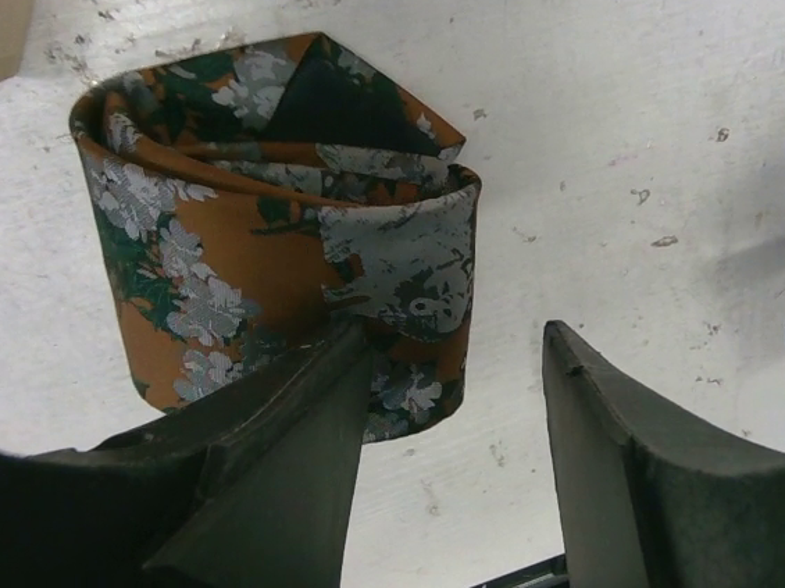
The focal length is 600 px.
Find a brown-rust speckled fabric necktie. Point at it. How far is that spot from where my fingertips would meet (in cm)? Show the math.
Where the fingertips would meet: at (451, 330), depth ≈ 14.9 cm
Brown-rust speckled fabric necktie: at (285, 198), depth ≈ 12.2 cm
Forward = object depth - fingertip depth = 12.2 - 14.9 = -2.7 cm
Right of the fingertips ≈ -3.3 cm
Down from the fingertips ≈ -3.0 cm
Straight-line distance = √(forward² + right² + down²) = √((-2.7)² + (-3.3)² + (-3.0)²) = 5.2 cm
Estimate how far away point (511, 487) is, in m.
0.270
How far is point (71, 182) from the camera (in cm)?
17.3
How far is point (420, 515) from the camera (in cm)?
26.2
